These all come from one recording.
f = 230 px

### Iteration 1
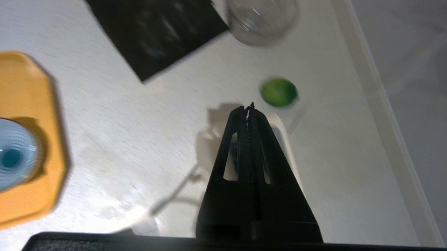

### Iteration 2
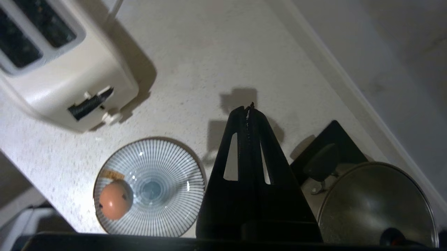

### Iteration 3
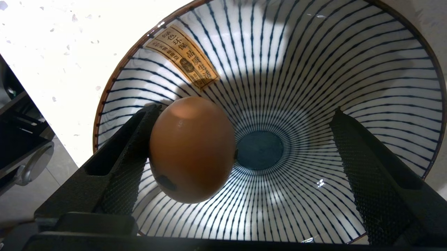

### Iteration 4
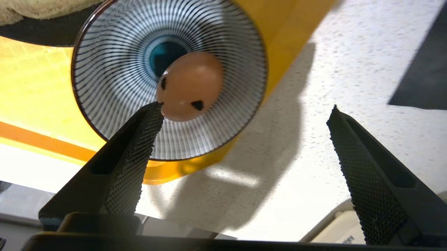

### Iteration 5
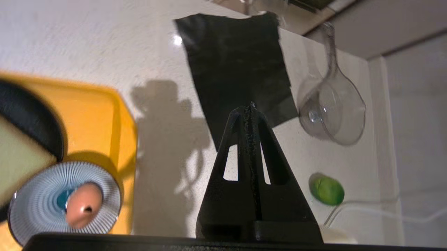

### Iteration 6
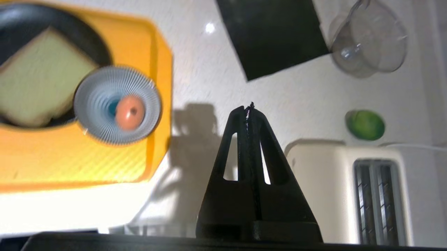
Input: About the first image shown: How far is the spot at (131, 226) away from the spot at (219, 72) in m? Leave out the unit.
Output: 0.335
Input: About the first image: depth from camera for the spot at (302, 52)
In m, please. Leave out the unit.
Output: 0.543
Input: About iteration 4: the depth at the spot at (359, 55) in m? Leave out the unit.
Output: 0.203
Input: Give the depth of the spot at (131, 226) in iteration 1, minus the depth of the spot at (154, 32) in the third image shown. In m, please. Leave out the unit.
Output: 0.258
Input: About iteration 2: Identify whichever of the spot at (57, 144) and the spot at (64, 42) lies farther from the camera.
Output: spot at (57, 144)
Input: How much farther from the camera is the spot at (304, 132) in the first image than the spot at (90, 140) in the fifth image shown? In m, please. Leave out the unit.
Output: 0.152
